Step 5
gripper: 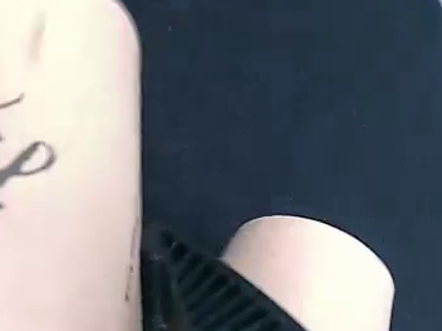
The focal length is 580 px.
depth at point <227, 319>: 10.4 centimeters
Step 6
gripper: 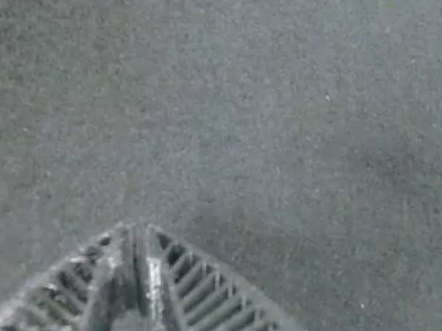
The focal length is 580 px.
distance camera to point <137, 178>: 17.5 centimeters
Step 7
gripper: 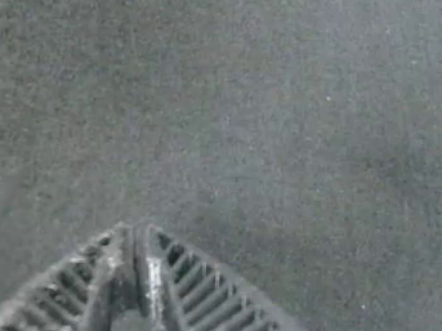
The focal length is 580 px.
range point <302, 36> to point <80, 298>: 13.2 centimeters
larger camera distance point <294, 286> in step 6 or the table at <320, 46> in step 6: the table at <320, 46> in step 6
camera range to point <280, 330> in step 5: 10.1 centimeters
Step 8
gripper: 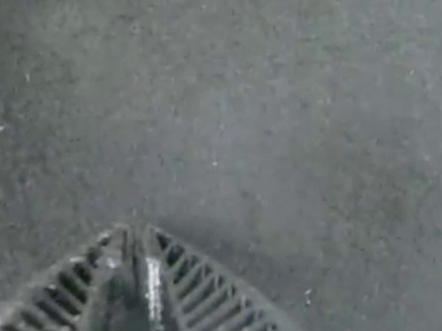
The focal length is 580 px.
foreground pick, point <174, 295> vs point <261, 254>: point <174, 295>
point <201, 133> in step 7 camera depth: 18.6 centimeters
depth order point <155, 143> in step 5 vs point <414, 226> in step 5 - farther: point <414, 226> in step 5
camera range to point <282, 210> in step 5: 21.9 centimeters
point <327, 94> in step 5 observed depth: 24.2 centimeters
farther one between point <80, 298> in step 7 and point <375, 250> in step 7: point <375, 250> in step 7
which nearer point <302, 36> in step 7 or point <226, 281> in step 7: point <226, 281> in step 7
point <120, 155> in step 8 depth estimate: 15.0 centimeters
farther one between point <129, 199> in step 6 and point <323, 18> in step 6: point <323, 18> in step 6
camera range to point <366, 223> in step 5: 24.8 centimeters
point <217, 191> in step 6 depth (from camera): 18.1 centimeters
